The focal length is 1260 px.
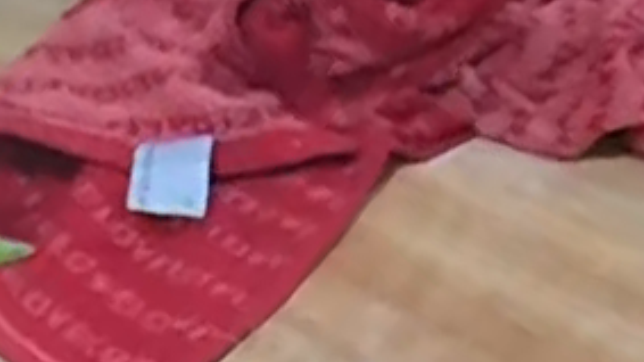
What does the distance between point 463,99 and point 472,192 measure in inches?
1.74

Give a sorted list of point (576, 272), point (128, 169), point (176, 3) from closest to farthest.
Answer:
1. point (576, 272)
2. point (128, 169)
3. point (176, 3)

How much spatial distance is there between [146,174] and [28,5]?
210 mm

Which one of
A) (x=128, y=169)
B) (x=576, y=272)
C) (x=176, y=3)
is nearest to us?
(x=576, y=272)

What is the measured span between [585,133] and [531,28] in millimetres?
46

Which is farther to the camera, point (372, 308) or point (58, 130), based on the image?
point (58, 130)

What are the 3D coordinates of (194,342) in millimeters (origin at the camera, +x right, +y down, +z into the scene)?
(-42, 54, 424)

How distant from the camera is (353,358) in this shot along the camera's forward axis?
420mm

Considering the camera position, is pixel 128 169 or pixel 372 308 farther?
pixel 128 169

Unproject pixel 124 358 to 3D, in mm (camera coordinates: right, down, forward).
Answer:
(-66, 59, 426)

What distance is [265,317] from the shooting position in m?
0.44

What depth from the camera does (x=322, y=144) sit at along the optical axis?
0.49 metres

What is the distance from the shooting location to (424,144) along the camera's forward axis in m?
0.49

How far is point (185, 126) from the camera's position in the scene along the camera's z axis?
1.625 feet

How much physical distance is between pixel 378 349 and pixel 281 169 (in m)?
0.10

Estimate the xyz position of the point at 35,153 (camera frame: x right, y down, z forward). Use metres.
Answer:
(-0.109, -0.010, 0.488)

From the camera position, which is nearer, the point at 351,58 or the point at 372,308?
the point at 372,308

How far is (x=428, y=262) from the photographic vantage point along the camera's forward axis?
447 millimetres

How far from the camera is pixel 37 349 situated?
43.7 centimetres

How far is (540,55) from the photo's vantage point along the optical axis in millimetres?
493

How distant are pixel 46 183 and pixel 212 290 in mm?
87

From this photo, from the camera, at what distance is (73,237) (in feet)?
1.51

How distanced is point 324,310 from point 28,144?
0.13 metres
